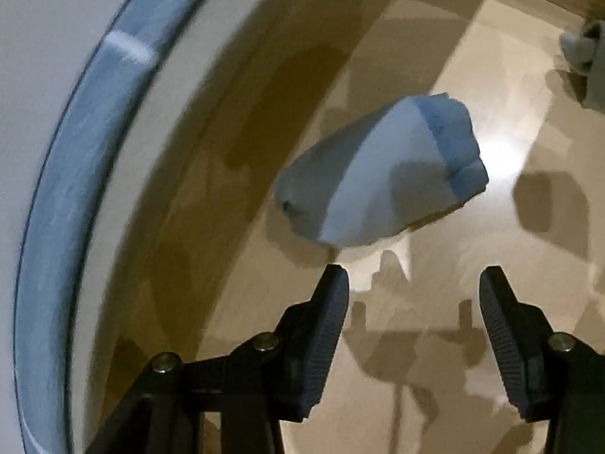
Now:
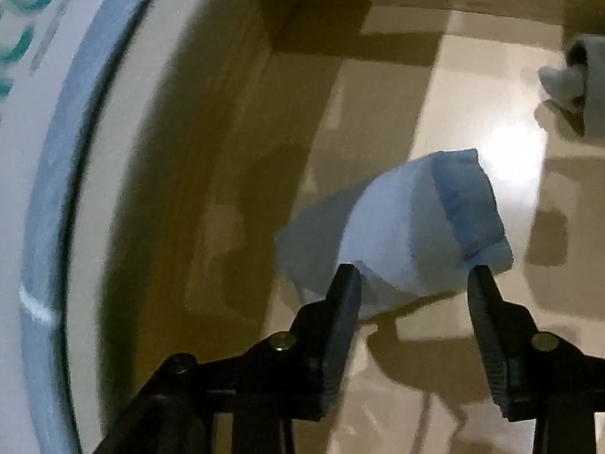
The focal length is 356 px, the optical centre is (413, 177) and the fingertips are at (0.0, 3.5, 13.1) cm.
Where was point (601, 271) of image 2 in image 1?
[578, 216]
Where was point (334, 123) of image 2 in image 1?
[371, 48]
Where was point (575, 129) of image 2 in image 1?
[577, 94]
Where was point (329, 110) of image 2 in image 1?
[369, 36]
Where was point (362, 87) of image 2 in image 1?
[403, 24]
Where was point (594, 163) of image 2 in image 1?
[588, 126]
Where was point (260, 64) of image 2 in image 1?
out of view
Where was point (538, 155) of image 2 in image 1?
[541, 112]
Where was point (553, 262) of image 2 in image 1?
[537, 200]
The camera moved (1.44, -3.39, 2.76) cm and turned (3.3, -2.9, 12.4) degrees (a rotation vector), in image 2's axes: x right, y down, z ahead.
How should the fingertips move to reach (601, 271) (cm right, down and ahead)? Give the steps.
Match in image 1: (578, 216)
Lens distortion: too large to triangulate
Depth by eye ≈ 14.8 cm
Right of the camera ≈ 9.0 cm
Down from the camera ≈ 4.5 cm
Offset = (right, down, depth) - fingertips = (9.0, 4.5, 14.8) - (0.0, 3.5, 13.1) = (9.0, 1.0, 1.7) cm
If I closed now, would that point be between the fingertips? no
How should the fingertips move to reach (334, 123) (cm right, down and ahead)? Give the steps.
Match in image 1: (371, 48)
Lens distortion: too large to triangulate
Depth by eye ≈ 19.5 cm
Right of the camera = (x - centre x) * depth / focal length = (334 - 413) * 19.5 / 356 = -4.3 cm
Down from the camera = (y - centre y) * depth / focal length = (123 - 177) * 19.5 / 356 = -3.0 cm
Offset = (right, down, depth) - fingertips = (-4.3, -3.0, 19.5) - (0.0, 3.5, 13.1) = (-4.3, -6.5, 6.4) cm
If I closed now, would that point be between the fingertips? no
